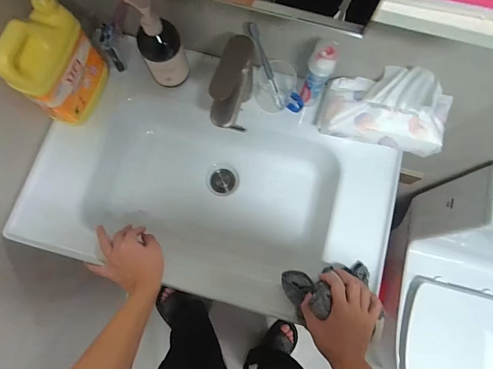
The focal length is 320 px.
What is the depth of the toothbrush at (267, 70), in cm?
58.2
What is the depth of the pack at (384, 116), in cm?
56.4
